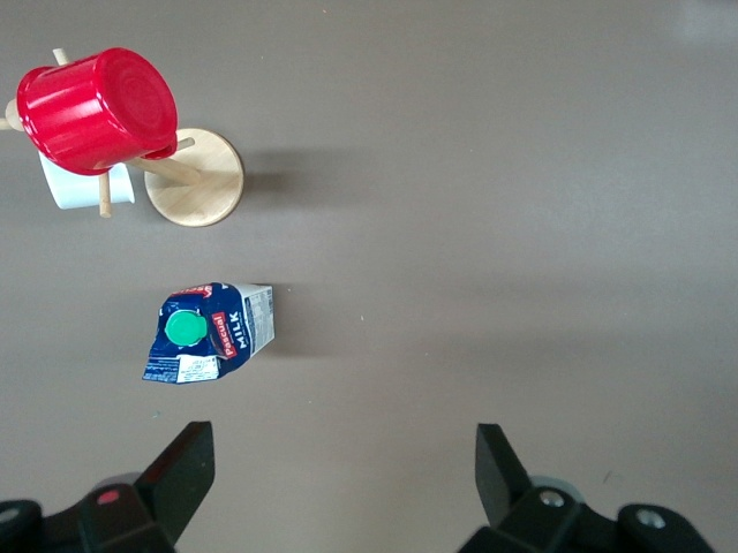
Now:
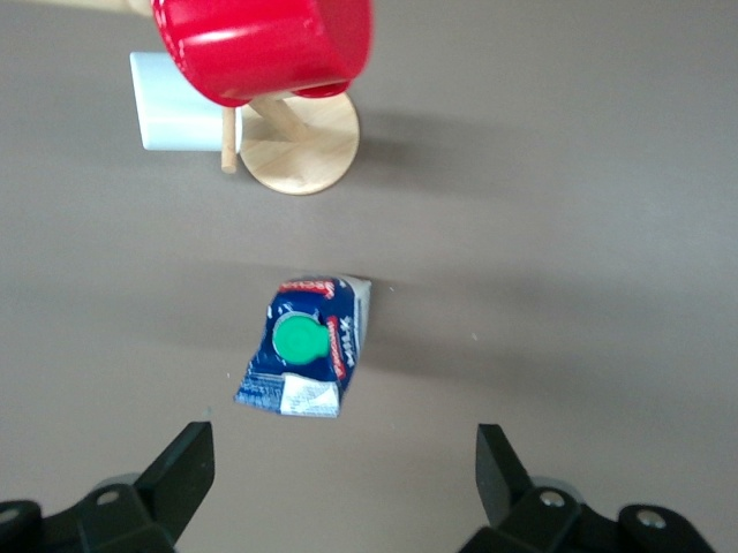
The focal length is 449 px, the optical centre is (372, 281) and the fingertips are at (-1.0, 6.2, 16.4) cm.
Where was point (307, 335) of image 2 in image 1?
[191, 325]
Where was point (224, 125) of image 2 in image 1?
[99, 186]
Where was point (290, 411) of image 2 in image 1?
[183, 380]
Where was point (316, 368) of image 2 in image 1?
[200, 347]
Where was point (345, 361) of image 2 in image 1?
[236, 344]
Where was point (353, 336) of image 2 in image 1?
[244, 327]
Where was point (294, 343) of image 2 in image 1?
[182, 332]
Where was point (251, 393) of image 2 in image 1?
[155, 373]
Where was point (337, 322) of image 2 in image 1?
[226, 316]
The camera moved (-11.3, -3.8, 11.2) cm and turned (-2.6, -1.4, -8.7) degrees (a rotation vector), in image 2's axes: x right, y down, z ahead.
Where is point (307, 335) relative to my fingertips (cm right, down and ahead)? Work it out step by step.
In image 1: (191, 325)
Lens distortion: small
Corrected for the turn = (191, 325) rotated by (2.6, 1.4, 8.7) degrees = (201, 278)
Shift in x = 201 − 307 = -106 px
Pixels from centre = 201 − 372 = -171 px
Depth = (focal length × move right − pixels from centre × move ahead) ÷ shift = (449 × (-11.3) − (-171) × 11.2) ÷ (-106) = (-5073.7 − (-1915.2)) ÷ (-106) = -3158.5 ÷ (-106) = 29.8 cm
Right of the camera = (x − centre x) × depth ÷ focal length = (307 − 372) × 29.8 ÷ 449 = -4.3 cm
Down from the camera = (y − centre y) × depth ÷ focal length = (335 − 281) × 29.8 ÷ 449 = 3.6 cm
From the fingertips = (right, down, depth) − fingertips = (-4.3, 3.6, 29.8) − (-1.0, 6.2, 16.4) = (-3.3, -2.6, 13.4) cm
Between the fingers? no
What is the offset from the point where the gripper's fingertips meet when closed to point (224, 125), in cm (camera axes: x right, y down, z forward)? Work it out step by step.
In image 1: (99, 186)
Lens distortion: small
Corrected for the turn = (99, 186) rotated by (2.6, 1.4, 8.7) degrees = (129, 127)
Shift in x = 129 − 224 = -95 px
Pixels from centre = 129 − 372 = -243 px
Depth = (focal length × move right − pixels from centre × move ahead) ÷ shift = (449 × (-11.3) − (-243) × 11.2) ÷ (-95) = (-5073.7 − (-2721.6)) ÷ (-95) = -2352.1 ÷ (-95) = 24.8 cm
Right of the camera = (x − centre x) × depth ÷ focal length = (224 − 372) × 24.8 ÷ 449 = -8.2 cm
Down from the camera = (y − centre y) × depth ÷ focal length = (125 − 281) × 24.8 ÷ 449 = -8.6 cm
From the fingertips = (right, down, depth) − fingertips = (-8.2, -8.6, 24.8) − (-1.0, 6.2, 16.4) = (-7.2, -14.8, 8.4) cm
Between the fingers? no
